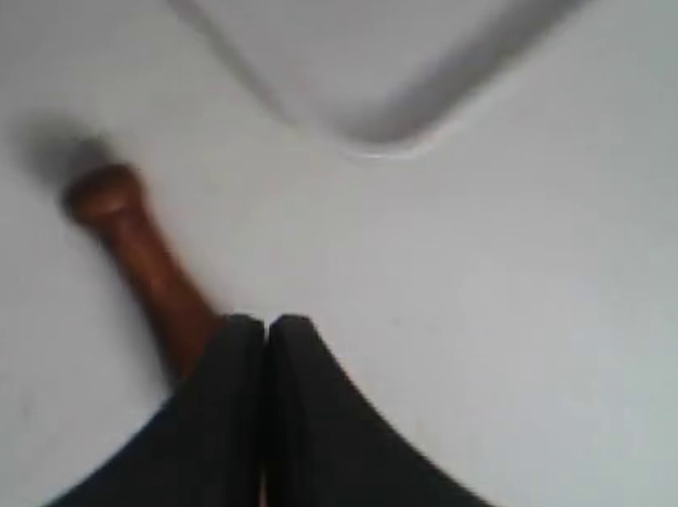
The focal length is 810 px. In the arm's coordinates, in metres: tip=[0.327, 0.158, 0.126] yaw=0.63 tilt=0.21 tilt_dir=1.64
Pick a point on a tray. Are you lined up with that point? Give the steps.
Tray: at (388, 132)
Going straight down, the gripper lands at: (206, 224)
Error right in the picture ≈ 0.056 m
Error up in the picture ≈ 0.029 m
Picture right, in the arm's axes = (cos(yaw), sin(yaw)) = (cos(0.63), sin(0.63)) = (0.808, 0.589)
Picture up, in the arm's axes = (-sin(yaw), cos(yaw)) = (-0.589, 0.808)
Move = error right · picture right + error up · picture up = 0.056 · (0.808, 0.589) + 0.029 · (-0.589, 0.808) = (0.028, 0.056) m
Goal = tip + move = (0.327, 0.158) + (0.028, 0.056) = (0.355, 0.214) m
Length of the move = √(0.028² + 0.056²) = 0.063 m
Lined up (within 0.02 m)? 0.063 ≥ 0.02, so no
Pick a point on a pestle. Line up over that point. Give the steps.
Pestle: at (138, 253)
Going straight down, the gripper lands at: (206, 224)
Error right in the picture ≈ -0.020 m
Error up in the picture ≈ -0.007 m
Picture right, in the arm's axes = (cos(yaw), sin(yaw)) = (cos(0.63), sin(0.63)) = (0.808, 0.589)
Picture up, in the arm's axes = (-sin(yaw), cos(yaw)) = (-0.589, 0.808)
Move = error right · picture right + error up · picture up = -0.020 · (0.808, 0.589) + (-0.007) · (-0.589, 0.808) = (-0.012, -0.017) m
Goal = tip + move = (0.327, 0.158) + (-0.012, -0.017) = (0.315, 0.141) m
Length of the move = √((-0.012)² + (-0.017)²) = 0.021 m
Lined up already (within 0.02 m)? 0.021 ≥ 0.02, so no
